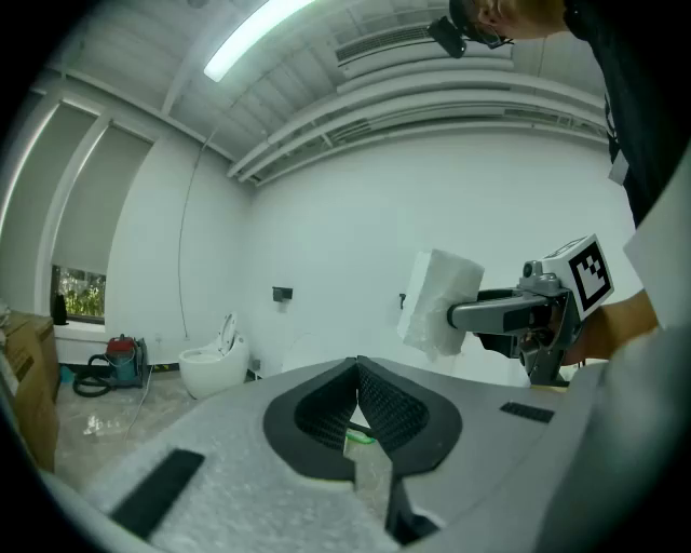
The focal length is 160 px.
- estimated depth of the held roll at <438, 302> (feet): 0.5
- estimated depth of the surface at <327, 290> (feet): 4.3
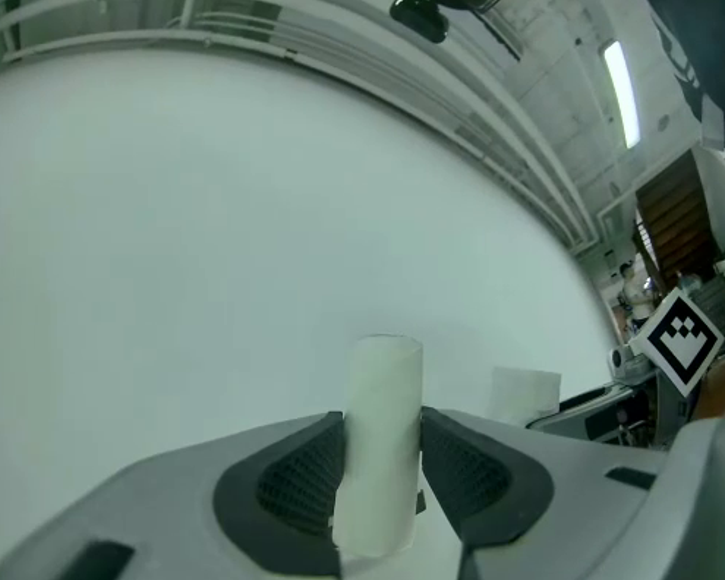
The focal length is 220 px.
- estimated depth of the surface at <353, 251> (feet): 1.3
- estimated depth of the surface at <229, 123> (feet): 1.4
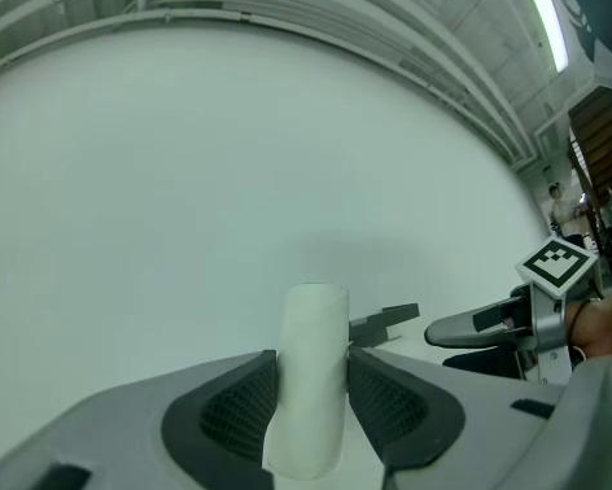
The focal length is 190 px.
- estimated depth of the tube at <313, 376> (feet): 0.3
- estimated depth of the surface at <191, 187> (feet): 1.1
